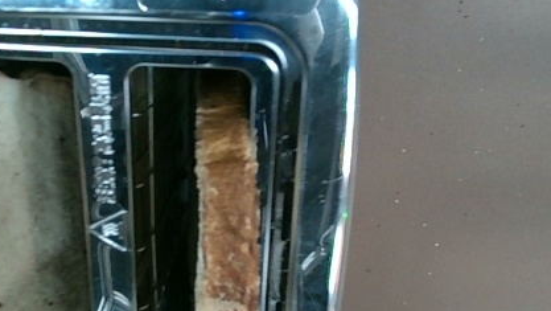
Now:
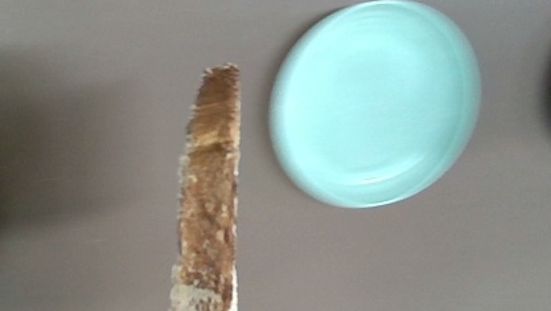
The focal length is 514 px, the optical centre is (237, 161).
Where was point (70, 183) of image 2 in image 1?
[428, 161]
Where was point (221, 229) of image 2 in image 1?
moved
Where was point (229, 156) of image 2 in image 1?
moved
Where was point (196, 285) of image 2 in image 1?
moved
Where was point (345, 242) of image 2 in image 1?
out of view
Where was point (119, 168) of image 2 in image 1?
[500, 154]
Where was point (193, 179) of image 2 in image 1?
moved
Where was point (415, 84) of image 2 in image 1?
out of view
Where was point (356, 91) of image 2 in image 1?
out of view
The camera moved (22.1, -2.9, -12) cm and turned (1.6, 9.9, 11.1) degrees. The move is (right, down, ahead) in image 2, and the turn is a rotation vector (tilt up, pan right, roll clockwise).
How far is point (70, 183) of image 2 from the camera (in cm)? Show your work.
Match in image 1: (428, 161)
Lens distortion: small
Without the rotation = (428, 161) rotated by (-1.6, -9.9, -11.1) degrees = (331, 148)
Parallax in x = 331 - 70 = 261 px
Pixels from centre = 331 - 237 = 94 px
Depth = (focal length * move right - pixels from centre * move ahead) / parallax = (514 * 22.1 - 94 * (-12)) / 261 = (11359.4 - (-1128)) / 261 = 12487.4 / 261 = 47.8 cm
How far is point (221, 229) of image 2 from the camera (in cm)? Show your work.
Match in image 1: it moved, so can't triangulate
Estimated depth ~ 12.9 cm
